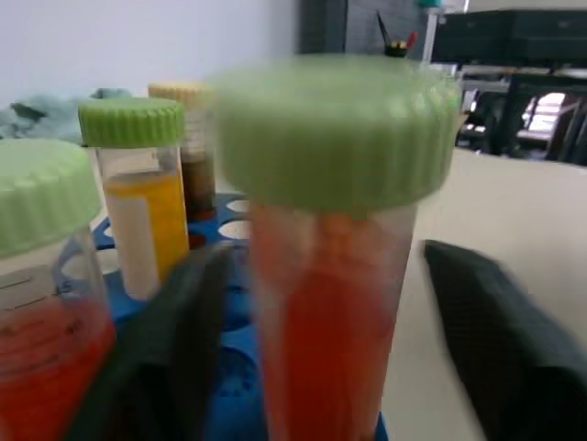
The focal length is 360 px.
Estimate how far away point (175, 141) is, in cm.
12.8
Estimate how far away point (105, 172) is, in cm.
12.2
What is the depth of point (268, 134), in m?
0.066
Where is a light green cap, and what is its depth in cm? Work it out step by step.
Pixel: (119, 123)
Edge pixels: (80, 123), (183, 123)
Apparent size = 183 − 80 = 103 px
Physical size ≈ 3.3 cm
Depth = focal length × physical size ÷ apparent size = 360 × 3.3 ÷ 103 = 11.5 cm
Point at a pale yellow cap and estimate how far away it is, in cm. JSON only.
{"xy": [193, 94], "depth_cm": 17.5}
